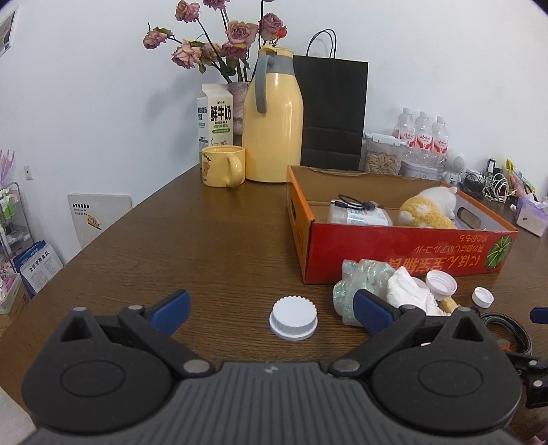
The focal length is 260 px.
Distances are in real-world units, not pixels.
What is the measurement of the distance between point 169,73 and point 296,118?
513mm

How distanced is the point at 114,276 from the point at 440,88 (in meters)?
0.968

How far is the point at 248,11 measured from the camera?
58.2cm

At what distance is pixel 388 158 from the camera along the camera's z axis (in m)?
0.623

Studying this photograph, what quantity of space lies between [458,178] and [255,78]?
727 millimetres

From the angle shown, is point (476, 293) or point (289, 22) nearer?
point (476, 293)

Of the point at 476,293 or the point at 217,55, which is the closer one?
the point at 476,293

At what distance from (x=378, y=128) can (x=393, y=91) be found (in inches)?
5.35

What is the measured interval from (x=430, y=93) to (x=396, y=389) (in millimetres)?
893

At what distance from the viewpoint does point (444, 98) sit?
0.622 metres

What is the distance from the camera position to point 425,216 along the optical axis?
299 millimetres

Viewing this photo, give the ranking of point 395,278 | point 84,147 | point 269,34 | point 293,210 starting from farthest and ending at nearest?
point 84,147 > point 269,34 > point 293,210 > point 395,278

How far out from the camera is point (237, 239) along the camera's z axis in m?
0.340

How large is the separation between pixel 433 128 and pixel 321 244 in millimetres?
723

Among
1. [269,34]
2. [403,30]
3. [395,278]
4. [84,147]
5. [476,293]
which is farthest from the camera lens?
[84,147]

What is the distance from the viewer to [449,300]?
202mm

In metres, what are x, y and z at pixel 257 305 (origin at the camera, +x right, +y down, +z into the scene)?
(-0.014, 0.072, 0.231)

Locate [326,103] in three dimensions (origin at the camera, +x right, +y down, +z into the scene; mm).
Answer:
(144, -331, 609)

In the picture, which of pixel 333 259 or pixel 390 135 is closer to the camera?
pixel 333 259

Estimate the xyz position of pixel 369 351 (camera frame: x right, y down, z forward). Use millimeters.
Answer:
(29, 36, 66)

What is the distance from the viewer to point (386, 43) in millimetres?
578

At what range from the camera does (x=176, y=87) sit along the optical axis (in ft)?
2.348

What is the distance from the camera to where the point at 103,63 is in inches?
26.54
